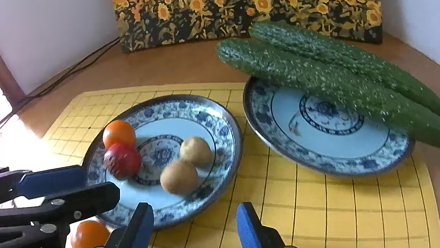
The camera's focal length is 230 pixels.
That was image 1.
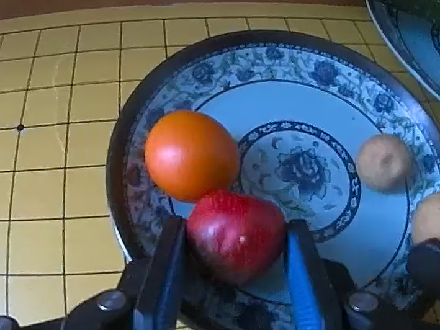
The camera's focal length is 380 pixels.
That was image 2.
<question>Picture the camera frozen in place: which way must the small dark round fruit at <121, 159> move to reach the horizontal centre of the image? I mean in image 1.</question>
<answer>right</answer>
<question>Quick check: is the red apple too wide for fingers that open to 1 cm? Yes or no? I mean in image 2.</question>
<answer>yes</answer>
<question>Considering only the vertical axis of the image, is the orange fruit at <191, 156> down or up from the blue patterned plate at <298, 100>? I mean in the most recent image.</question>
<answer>down</answer>
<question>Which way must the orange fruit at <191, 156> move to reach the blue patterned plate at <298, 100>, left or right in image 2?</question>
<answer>right</answer>
